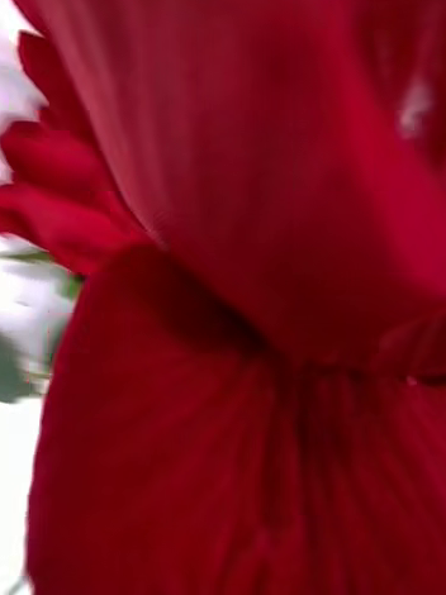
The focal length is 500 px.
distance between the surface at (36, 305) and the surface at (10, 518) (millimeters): 118
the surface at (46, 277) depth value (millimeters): 231
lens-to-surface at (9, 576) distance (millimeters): 270
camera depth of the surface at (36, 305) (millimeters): 233
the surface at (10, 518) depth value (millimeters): 259
